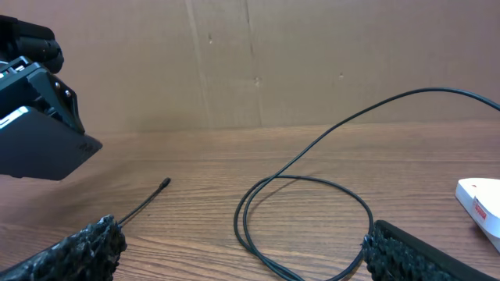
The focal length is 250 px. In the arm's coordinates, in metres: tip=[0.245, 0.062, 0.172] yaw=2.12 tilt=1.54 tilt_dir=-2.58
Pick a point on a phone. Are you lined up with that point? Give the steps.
Phone: at (39, 148)
Going straight down, the gripper lands: below the image
Gap right in the image: about -0.228 m
Gap up in the image: about 0.163 m
Image right, in the arm's axes = (cos(yaw), sin(yaw)) = (cos(2.12), sin(2.12)) = (-0.522, 0.853)
Image up, in the arm's axes = (-sin(yaw), cos(yaw)) = (-0.853, -0.522)
Move = gap right * image right + gap up * image up = -0.228 * (-0.522, 0.853) + 0.163 * (-0.853, -0.522) = (-0.020, -0.280) m
New position = tip + move = (0.245, 0.062) + (-0.020, -0.280) = (0.225, -0.218) m
Distance to move = sqrt((-0.020)^2 + (-0.280)^2) = 0.281 m
Lined up (within 0.02 m)? 0.281 >= 0.02, so no
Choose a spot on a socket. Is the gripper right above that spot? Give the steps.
Socket: at (480, 207)
Going straight down, the gripper lands: below the image
Gap right in the image: about 0.230 m
Gap up in the image: about 0.142 m
Image right, in the arm's axes = (cos(yaw), sin(yaw)) = (cos(2.12), sin(2.12)) = (-0.522, 0.853)
Image up, in the arm's axes = (-sin(yaw), cos(yaw)) = (-0.853, -0.522)
Move = gap right * image right + gap up * image up = 0.230 * (-0.522, 0.853) + 0.142 * (-0.853, -0.522) = (-0.241, 0.122) m
New position = tip + move = (0.245, 0.062) + (-0.241, 0.122) = (0.004, 0.184) m
Distance to move = sqrt((-0.241)^2 + 0.122^2) = 0.270 m
Lined up (within 0.02 m)? 0.270 >= 0.02, so no
